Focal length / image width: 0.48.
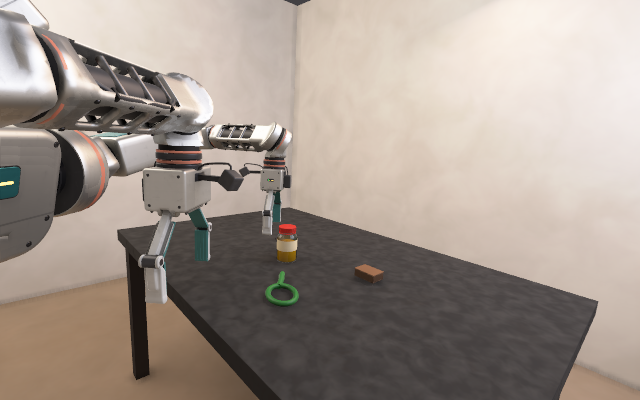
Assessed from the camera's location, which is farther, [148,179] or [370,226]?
[370,226]

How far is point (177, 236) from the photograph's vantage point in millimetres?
1422

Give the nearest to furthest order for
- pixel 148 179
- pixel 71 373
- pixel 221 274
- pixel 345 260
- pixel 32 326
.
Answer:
pixel 148 179 < pixel 221 274 < pixel 345 260 < pixel 71 373 < pixel 32 326

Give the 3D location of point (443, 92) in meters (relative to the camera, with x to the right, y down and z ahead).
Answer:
(0.880, -0.766, 2.275)

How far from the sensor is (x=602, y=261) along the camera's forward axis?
1.72 metres

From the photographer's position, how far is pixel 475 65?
210.3 cm

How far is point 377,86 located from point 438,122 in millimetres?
651

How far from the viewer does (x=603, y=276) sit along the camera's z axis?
1725 millimetres

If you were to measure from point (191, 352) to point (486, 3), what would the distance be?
2.75 m

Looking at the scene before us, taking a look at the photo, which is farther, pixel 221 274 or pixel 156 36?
pixel 156 36

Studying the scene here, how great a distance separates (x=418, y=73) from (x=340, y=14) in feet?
3.44

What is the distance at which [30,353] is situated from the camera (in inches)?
66.86

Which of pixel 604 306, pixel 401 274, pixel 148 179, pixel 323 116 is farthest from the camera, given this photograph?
pixel 323 116

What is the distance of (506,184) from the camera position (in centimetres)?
203.1

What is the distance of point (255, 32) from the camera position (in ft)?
10.01

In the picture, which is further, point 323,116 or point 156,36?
point 323,116

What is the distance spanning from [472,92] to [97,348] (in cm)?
274.9

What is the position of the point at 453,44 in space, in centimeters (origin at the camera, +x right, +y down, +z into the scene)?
(91.8, -106.9, 219.5)

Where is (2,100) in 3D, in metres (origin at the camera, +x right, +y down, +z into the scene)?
(-0.205, -0.064, 0.206)

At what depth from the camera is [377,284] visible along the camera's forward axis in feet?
3.43

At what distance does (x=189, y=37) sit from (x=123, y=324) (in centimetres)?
223.7

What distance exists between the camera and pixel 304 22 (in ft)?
10.70

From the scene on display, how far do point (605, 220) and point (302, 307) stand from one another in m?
1.78
